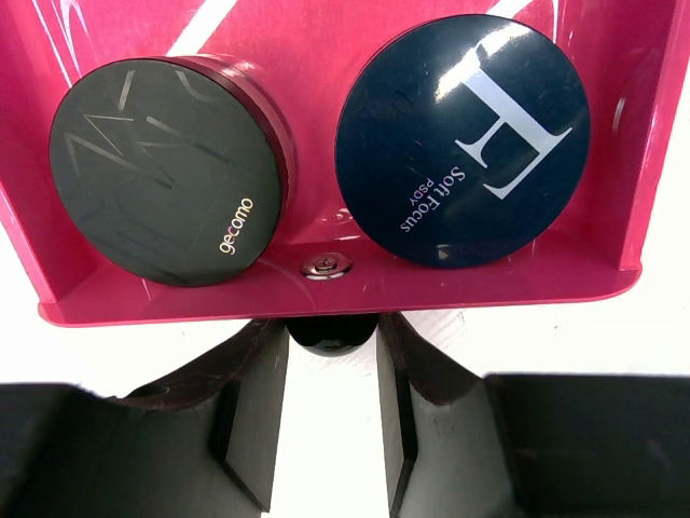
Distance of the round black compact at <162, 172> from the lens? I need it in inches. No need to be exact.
It's roughly 4 inches from the lens.
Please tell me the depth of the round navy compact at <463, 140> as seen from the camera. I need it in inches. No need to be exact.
I'd say 4 inches.
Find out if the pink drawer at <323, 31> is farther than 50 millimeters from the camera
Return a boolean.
True
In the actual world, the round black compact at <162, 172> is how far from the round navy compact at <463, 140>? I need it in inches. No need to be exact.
Roughly 3 inches.
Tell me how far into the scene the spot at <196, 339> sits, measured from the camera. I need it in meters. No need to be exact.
Approximately 0.20 meters.
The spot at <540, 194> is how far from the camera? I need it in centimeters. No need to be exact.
Roughly 11 centimeters.
